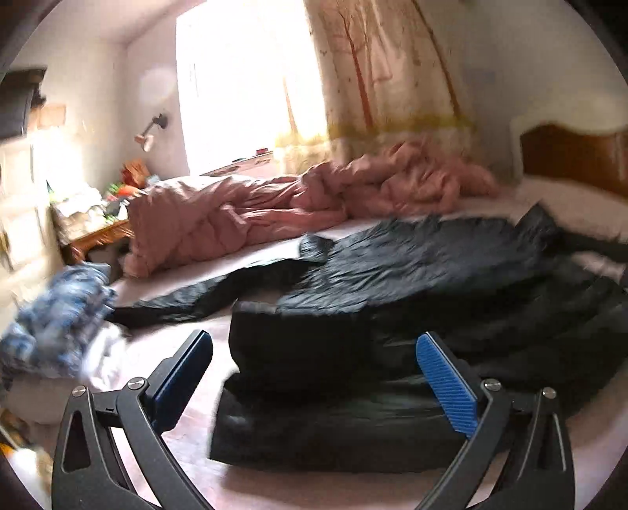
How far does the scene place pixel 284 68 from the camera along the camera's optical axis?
1041 mm

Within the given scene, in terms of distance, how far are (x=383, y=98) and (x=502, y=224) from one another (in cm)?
98.9

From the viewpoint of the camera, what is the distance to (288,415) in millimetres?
159

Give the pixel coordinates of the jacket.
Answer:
[412, 314]

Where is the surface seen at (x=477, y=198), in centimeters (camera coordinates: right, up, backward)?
(69.2, 26.6, -81.1)

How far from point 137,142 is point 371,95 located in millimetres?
1497

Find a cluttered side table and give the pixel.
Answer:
(90, 232)

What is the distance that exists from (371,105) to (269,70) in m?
0.636

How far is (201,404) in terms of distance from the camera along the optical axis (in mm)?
185

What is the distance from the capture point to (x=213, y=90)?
1.254 meters

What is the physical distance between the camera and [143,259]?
0.560 m

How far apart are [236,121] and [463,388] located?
1673 mm

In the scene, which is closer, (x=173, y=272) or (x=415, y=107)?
(x=173, y=272)

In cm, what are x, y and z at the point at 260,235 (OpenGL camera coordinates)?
(-15.3, 7.8, -70.5)

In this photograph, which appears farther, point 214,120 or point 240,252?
point 214,120

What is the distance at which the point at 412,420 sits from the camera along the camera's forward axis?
13.4 cm

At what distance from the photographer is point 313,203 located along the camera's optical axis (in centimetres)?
77.1

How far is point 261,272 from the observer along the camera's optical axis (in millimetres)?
394

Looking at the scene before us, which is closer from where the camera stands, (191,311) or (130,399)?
(130,399)
